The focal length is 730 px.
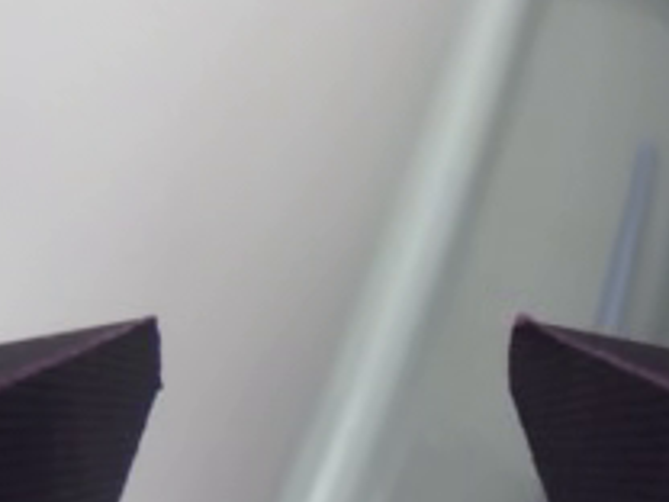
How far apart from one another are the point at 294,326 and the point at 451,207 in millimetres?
62

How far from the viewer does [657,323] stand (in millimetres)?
197

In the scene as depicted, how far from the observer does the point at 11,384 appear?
69mm

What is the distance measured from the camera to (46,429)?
0.076m

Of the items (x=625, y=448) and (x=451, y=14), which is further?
(x=451, y=14)

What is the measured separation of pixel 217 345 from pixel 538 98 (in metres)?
0.129

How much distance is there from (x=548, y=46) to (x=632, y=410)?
184 mm

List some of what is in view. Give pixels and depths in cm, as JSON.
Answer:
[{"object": "blue stick", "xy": [615, 294], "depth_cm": 20.5}]

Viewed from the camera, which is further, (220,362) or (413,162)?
(220,362)

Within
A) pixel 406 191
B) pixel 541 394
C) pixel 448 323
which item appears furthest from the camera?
pixel 448 323

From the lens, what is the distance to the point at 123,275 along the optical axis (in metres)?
0.231

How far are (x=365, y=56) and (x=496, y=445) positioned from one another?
13.6cm

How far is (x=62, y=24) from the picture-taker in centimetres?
27.1

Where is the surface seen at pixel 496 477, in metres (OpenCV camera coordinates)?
(0.045, 0.064, 0.195)

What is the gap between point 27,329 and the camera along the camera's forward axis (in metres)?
0.229

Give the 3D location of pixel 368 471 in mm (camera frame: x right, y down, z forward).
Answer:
(9, 62, 197)

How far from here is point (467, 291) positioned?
0.212 meters

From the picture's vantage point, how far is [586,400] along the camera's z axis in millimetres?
88
